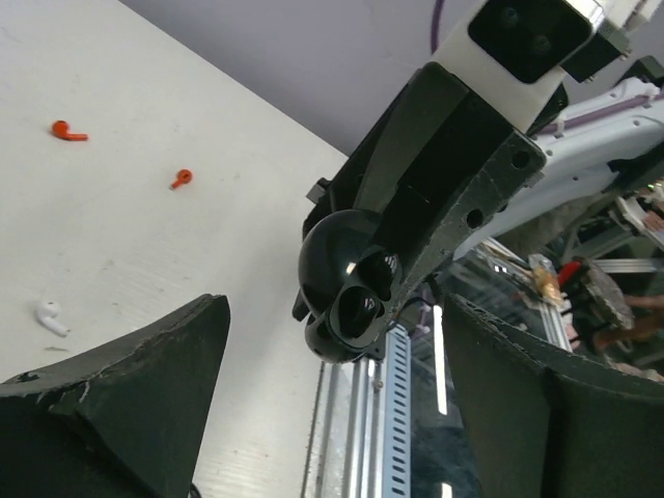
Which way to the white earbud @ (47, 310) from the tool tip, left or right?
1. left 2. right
1.
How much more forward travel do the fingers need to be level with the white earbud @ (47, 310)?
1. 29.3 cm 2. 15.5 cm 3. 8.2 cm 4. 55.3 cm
3.
